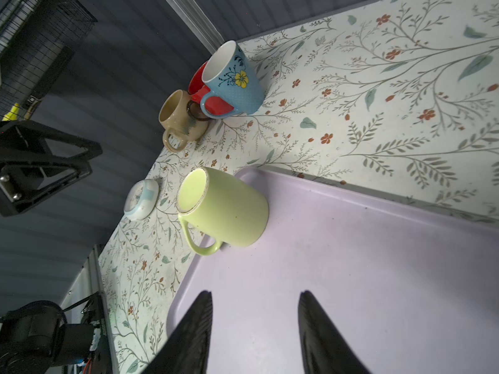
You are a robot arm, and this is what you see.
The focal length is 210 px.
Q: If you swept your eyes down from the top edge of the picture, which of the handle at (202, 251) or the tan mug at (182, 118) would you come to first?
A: the tan mug
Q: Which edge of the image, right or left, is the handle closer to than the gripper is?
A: left
